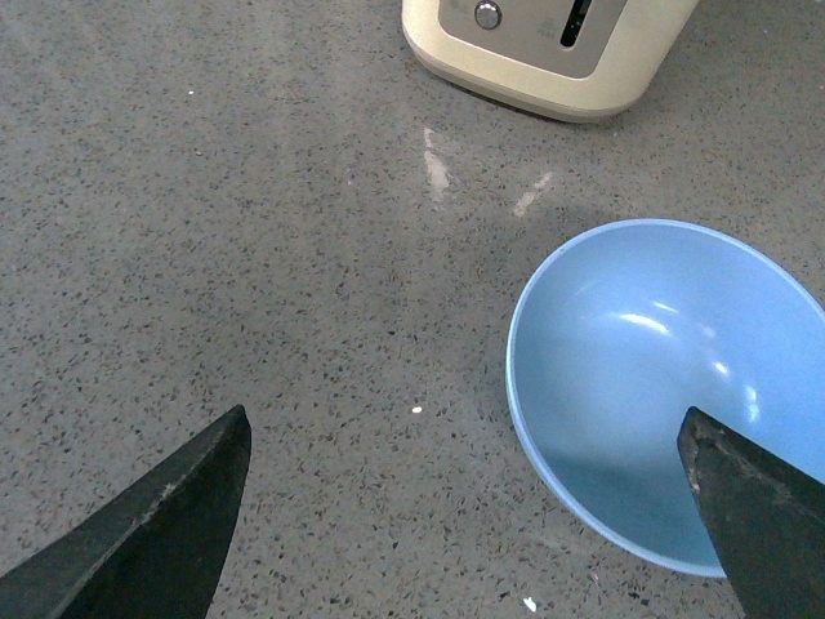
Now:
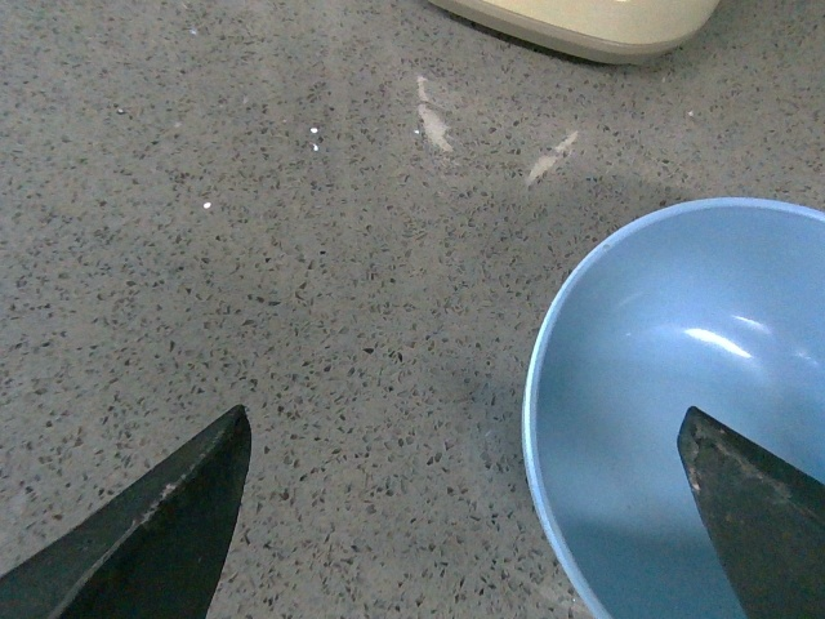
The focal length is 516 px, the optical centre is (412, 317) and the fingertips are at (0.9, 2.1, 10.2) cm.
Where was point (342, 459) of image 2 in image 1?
[372, 412]
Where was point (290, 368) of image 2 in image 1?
[333, 345]
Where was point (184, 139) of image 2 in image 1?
[248, 175]
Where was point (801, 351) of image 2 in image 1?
[707, 330]
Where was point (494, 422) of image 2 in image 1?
[486, 386]
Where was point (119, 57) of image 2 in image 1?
[197, 112]
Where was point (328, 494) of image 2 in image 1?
[362, 437]
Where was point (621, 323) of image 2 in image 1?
[577, 309]
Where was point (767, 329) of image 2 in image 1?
[683, 315]
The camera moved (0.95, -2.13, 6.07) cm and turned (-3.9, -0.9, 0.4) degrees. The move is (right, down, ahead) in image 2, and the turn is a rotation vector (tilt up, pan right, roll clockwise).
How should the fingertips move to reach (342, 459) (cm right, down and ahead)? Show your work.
Same point in image 1: (372, 412)
Lens distortion: small
Without the rotation = (372, 412) rotated by (3.9, 0.9, -0.4) degrees = (381, 376)
Parallax in y = 376 - 459 = -83 px
Pixels from centre = 376 - 317 = 59 px
Depth = (focal length * move down - pixels from centre * move ahead) / parallax = (516 * (-2.13) - 59 * 6.07) / (-83) = (-1099.08 - 358.13) / (-83) = -1457.21 / (-83) = 17.6 cm
Right of the camera = (x - centre x) * depth / focal length = (342 - 412) * 17.6 / 516 = -2.4 cm
Down from the camera = (y - centre y) * depth / focal length = (459 - 317) * 17.6 / 516 = 4.8 cm
Offset = (right, down, depth) - fingertips = (-2.4, 4.8, 17.6) - (0.9, 2.1, 10.2) = (-3.3, 2.7, 7.4) cm
Between the fingers? no
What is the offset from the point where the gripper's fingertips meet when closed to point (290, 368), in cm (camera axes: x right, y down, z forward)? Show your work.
Same point in image 1: (333, 345)
Lens distortion: small
Without the rotation = (333, 345) rotated by (3.9, 0.9, -0.4) degrees = (341, 310)
Parallax in y = 310 - 368 = -58 px
Pixels from centre = 310 - 317 = -7 px
Depth = (focal length * move down - pixels from centre * move ahead) / parallax = (516 * (-2.13) - (-7) * 6.07) / (-58) = (-1099.08 - (-42.49)) / (-58) = -1056.59 / (-58) = 18.2 cm
Right of the camera = (x - centre x) * depth / focal length = (290 - 412) * 18.2 / 516 = -4.3 cm
Down from the camera = (y - centre y) * depth / focal length = (368 - 317) * 18.2 / 516 = 1.8 cm
Offset = (right, down, depth) - fingertips = (-4.3, 1.8, 18.2) - (0.9, 2.1, 10.2) = (-5.2, -0.3, 8.0) cm
Between the fingers? no
